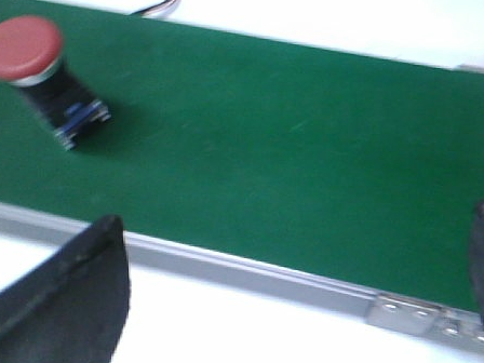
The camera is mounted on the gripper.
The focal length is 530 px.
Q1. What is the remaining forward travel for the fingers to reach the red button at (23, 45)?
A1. I'd say 14.8 centimetres.

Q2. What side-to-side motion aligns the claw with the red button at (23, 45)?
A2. Something like 12.9 centimetres left.

